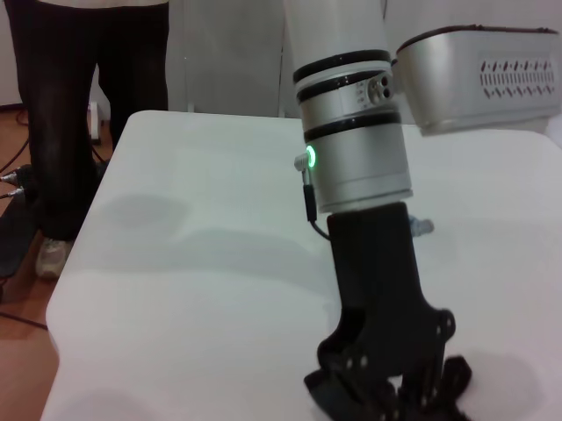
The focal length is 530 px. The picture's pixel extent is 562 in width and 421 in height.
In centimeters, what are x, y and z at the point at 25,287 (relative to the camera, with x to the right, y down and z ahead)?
(-66.9, 19.3, 137.7)

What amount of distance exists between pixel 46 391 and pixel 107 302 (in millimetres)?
874

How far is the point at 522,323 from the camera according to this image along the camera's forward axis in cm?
44.1

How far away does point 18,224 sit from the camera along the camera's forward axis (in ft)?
4.644

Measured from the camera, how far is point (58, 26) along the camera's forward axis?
1.108m

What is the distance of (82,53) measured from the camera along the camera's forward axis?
1.176 meters

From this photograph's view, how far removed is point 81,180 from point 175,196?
0.924m

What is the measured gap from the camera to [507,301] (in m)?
0.461

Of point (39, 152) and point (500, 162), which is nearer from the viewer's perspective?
point (500, 162)

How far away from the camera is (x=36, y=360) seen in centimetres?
120.6

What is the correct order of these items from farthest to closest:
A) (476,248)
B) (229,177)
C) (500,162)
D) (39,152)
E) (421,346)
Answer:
(39,152)
(500,162)
(229,177)
(476,248)
(421,346)

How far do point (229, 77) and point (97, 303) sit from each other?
146.2cm

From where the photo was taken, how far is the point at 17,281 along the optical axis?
54.76 inches

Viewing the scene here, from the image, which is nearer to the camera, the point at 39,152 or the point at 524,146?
the point at 524,146

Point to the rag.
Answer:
(450, 378)

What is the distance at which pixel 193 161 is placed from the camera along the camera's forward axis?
23.71 inches

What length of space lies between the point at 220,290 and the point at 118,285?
82 mm

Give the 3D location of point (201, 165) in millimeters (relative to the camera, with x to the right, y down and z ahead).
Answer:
(-96, -53, 599)
